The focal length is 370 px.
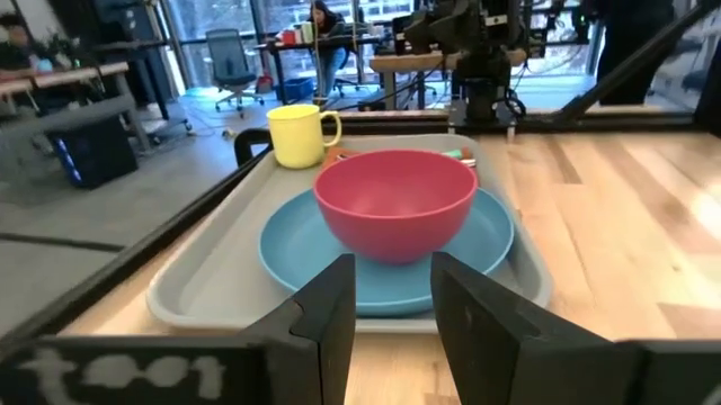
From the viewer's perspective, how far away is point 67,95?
10.160ft

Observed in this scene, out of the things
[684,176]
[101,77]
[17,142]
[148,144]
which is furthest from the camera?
[148,144]

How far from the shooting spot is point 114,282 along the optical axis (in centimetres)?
36.4

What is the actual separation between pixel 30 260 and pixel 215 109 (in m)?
3.177

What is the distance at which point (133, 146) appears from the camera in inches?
139.58

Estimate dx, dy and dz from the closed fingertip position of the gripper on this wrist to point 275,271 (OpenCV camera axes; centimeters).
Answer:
(-8.7, 3.9, 21.3)

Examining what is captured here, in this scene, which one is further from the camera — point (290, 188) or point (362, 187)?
point (290, 188)

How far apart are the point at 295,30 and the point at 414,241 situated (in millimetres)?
3958

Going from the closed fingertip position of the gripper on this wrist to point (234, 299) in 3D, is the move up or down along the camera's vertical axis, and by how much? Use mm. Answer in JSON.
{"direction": "down", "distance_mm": 68}

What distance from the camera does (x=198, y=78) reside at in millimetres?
4711

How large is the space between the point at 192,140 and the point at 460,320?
4.402 m

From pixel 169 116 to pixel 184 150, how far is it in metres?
0.788

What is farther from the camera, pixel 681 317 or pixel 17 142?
pixel 17 142

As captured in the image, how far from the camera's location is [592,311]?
28.8 centimetres

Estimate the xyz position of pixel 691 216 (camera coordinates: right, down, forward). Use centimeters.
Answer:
(35.6, 1.1, 39.2)

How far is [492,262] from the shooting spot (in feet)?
0.989

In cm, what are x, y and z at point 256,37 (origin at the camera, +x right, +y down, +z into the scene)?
(-130.6, -206.9, 444.4)

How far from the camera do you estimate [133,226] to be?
2.353 m

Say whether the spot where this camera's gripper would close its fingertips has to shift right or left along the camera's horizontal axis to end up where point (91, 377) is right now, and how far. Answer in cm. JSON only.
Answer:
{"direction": "left", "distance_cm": 3.7}

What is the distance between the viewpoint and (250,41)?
4.543 meters

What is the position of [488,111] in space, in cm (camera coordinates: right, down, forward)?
(23.5, -17.7, 68.3)

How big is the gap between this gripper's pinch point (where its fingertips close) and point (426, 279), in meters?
0.220

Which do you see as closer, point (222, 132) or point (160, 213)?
point (160, 213)

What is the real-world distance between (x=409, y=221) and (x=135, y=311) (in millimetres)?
266

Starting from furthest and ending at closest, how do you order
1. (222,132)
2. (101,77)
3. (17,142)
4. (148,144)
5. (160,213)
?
(222,132), (148,144), (101,77), (17,142), (160,213)

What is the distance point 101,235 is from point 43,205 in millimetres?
963

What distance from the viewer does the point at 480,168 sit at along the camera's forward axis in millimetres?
524
